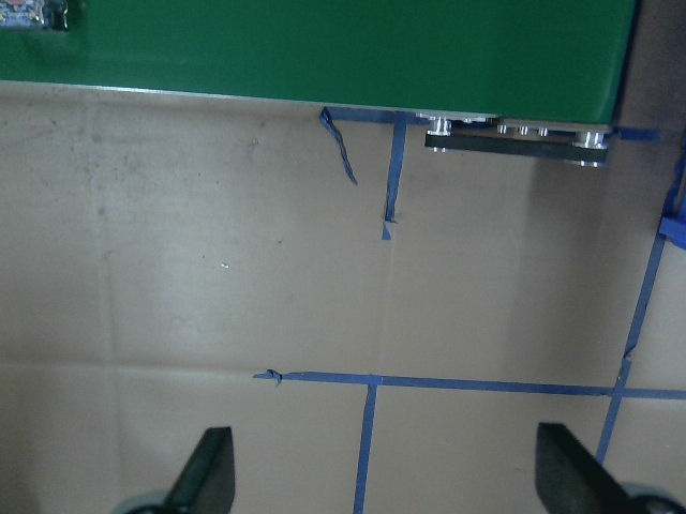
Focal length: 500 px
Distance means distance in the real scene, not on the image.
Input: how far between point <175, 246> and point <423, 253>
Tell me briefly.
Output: The 3D distance between point <175, 246> and point <423, 253> comes to 216 mm.
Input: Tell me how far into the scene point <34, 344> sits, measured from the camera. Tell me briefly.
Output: The camera sees point <34, 344> at a depth of 458 mm.
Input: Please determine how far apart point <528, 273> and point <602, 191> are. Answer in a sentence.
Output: A straight line from point <528, 273> to point <602, 191> would be 92 mm long.
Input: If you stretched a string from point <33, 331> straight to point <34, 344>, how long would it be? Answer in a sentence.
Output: The segment joining point <33, 331> and point <34, 344> has a length of 13 mm.
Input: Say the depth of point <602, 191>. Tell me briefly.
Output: Point <602, 191> lies at roughly 422 mm from the camera.
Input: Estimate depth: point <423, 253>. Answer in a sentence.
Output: In this image, the depth of point <423, 253> is roughly 436 mm.
